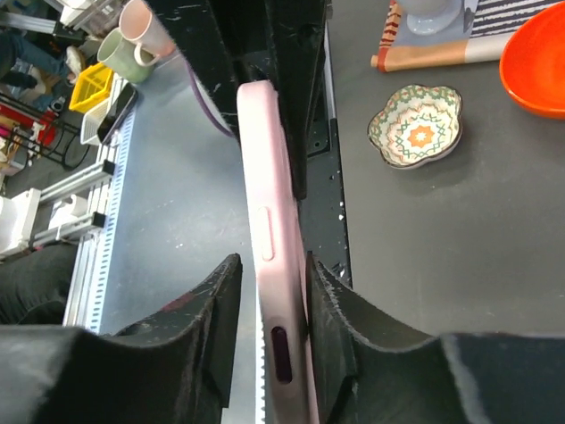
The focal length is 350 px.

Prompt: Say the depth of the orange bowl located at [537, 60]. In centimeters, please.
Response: 32.2 cm

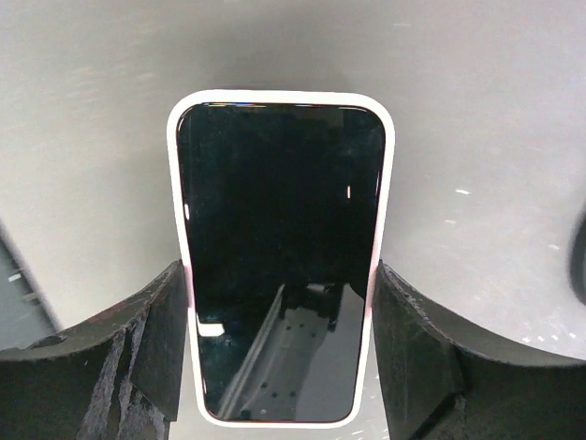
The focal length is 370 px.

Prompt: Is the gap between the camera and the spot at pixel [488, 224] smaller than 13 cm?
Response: No

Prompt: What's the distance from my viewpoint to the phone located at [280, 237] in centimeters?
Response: 12.8 cm

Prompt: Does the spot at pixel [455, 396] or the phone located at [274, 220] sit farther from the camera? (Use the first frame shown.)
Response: The phone located at [274, 220]

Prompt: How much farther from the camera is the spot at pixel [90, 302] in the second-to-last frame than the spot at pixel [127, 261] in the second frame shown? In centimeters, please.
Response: 50.3 cm

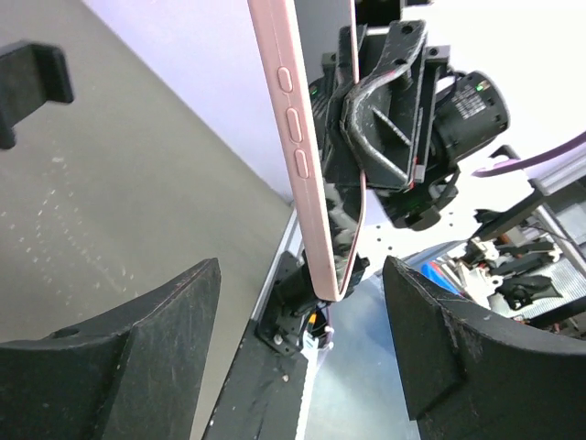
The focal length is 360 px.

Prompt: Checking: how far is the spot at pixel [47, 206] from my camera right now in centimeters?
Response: 37.5 cm

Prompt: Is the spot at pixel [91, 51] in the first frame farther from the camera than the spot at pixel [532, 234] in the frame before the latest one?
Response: Yes

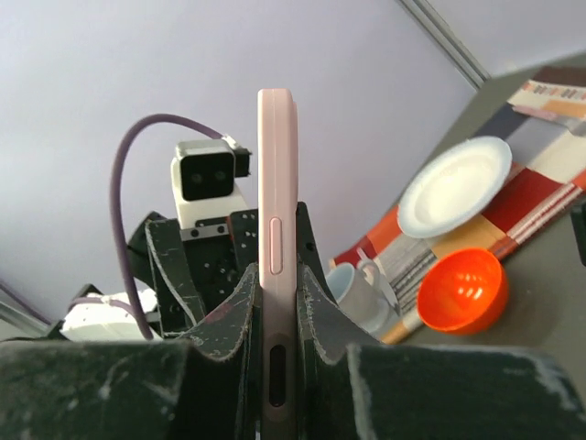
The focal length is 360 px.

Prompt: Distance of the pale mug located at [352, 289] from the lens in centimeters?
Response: 53.7 cm

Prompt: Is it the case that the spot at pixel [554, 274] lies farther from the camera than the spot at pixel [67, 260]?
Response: No

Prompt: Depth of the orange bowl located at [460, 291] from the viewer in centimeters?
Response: 44.7 cm

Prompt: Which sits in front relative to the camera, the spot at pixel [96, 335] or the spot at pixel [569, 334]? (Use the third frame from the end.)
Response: The spot at pixel [96, 335]

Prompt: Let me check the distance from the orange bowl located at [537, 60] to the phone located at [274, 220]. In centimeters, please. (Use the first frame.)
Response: 34.6 cm

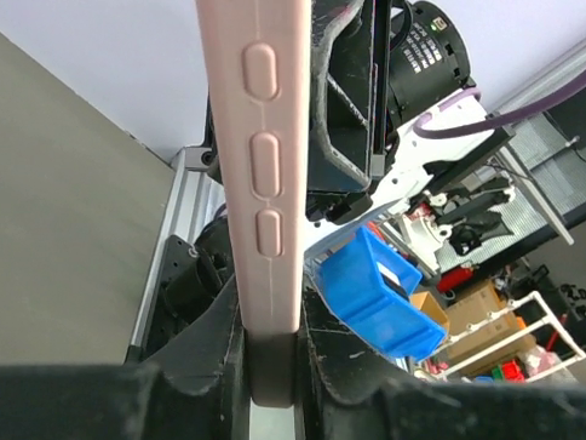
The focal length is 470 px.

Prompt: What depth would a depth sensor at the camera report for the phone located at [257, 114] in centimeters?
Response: 5.9 cm

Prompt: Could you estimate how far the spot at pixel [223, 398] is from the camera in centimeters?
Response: 6.5 cm

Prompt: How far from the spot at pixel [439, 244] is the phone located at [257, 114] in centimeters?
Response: 149.4 cm

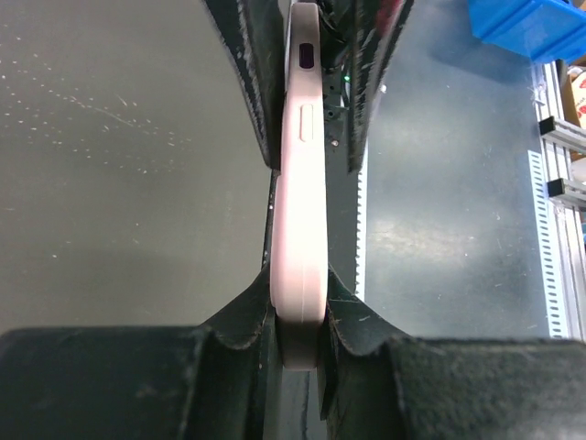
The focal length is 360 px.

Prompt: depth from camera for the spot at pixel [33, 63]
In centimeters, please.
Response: 34.2 cm

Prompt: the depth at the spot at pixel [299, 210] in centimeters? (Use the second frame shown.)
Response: 12.3 cm

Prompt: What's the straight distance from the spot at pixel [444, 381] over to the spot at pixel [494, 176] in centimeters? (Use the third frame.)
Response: 41.1 cm

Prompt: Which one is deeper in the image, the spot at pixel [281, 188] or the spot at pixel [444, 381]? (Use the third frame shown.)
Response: The spot at pixel [281, 188]

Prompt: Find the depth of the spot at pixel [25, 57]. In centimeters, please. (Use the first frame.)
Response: 276.7 cm

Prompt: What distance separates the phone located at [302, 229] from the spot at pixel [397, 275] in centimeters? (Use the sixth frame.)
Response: 39.4 cm

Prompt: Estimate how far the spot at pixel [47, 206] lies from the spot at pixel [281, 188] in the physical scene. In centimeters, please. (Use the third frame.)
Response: 48.9 cm

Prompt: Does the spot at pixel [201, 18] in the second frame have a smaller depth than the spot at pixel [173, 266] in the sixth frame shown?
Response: Yes

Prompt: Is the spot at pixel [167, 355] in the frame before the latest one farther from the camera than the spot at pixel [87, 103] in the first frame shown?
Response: No

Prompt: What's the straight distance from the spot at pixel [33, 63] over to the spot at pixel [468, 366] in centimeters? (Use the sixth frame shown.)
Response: 44.4 cm

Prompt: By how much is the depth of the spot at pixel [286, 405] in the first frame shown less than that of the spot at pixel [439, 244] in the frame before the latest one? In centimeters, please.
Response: 137.3 cm

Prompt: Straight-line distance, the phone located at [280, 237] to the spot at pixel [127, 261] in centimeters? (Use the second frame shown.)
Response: 6.7 cm

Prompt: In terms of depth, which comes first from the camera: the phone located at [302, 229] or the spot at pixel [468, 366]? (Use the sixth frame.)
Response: The spot at pixel [468, 366]

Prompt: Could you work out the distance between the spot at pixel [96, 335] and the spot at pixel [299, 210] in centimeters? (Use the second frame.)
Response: 6.9 cm

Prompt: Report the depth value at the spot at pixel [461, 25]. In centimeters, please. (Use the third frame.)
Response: 61.0 cm

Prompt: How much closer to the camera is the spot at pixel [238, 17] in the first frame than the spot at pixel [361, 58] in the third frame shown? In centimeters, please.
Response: 8.0 cm

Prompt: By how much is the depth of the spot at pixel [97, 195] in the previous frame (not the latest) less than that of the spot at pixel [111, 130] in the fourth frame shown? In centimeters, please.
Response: 16.1 cm

